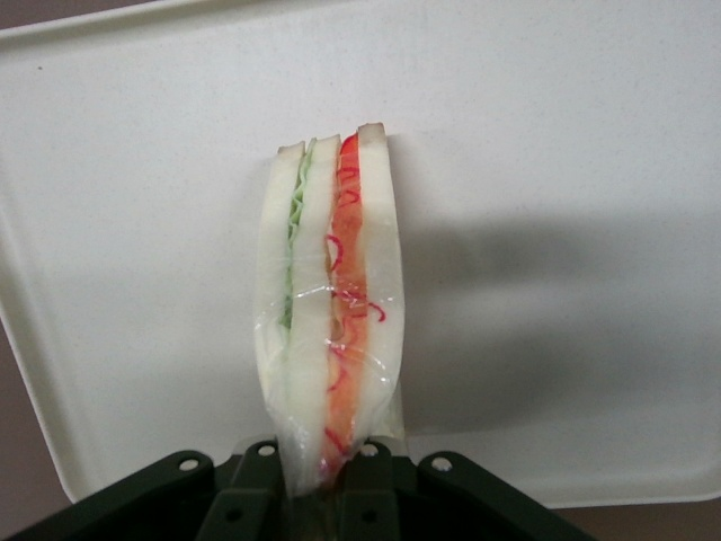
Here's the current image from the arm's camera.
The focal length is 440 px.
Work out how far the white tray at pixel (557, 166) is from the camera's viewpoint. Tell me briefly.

194mm or so.

